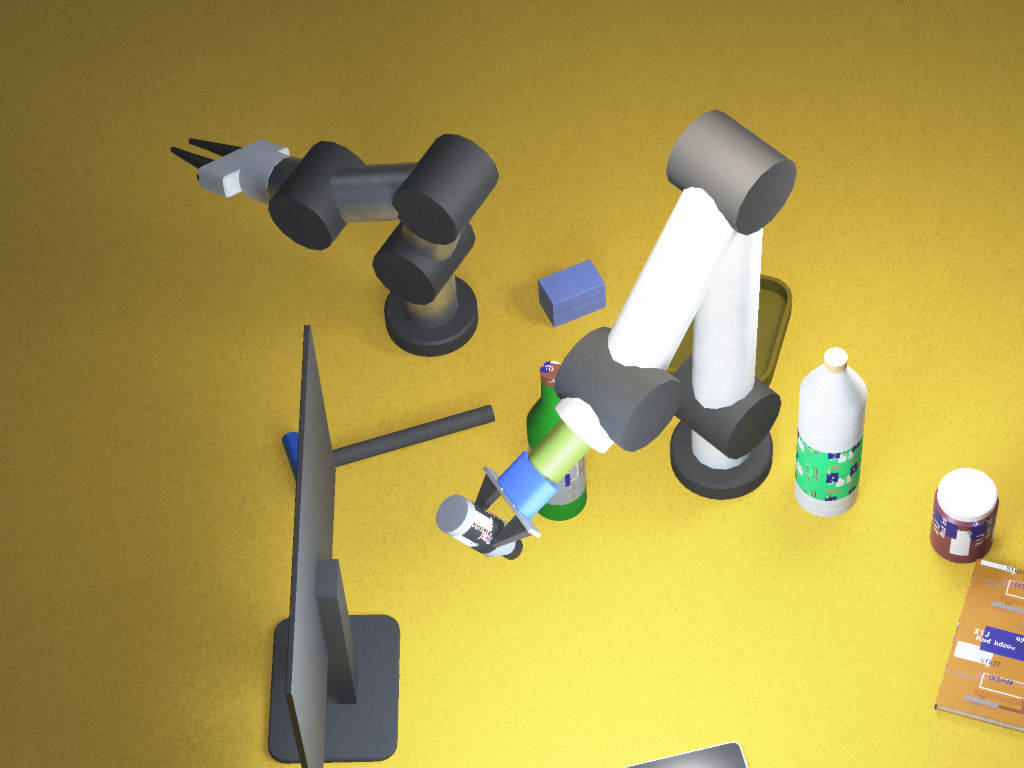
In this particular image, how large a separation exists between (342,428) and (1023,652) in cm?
99.8

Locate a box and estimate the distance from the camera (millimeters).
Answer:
[572,293], 4120 millimeters

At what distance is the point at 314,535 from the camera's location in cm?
358.7

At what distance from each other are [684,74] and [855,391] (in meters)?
0.852

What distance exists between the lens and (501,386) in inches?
161.43

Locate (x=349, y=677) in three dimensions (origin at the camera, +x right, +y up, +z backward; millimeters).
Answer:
(-211, -381, -3743)

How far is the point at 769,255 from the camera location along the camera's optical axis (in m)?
4.215

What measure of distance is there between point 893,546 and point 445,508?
27.44 inches

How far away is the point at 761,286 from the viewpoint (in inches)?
164.23

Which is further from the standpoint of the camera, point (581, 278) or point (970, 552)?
point (581, 278)

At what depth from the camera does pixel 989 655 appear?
3.791 meters

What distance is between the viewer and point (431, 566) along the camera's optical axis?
154.70 inches

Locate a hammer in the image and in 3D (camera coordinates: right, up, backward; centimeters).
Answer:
[396, 437], at (-16.1, -7.5, -402.7)

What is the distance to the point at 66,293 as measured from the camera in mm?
4236

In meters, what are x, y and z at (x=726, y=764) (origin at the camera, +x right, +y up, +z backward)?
(0.277, -0.492, -3.722)

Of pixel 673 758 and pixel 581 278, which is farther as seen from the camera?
pixel 581 278

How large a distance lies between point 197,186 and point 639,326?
3.518 feet

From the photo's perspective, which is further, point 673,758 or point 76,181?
point 76,181

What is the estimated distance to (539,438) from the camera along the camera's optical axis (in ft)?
12.514
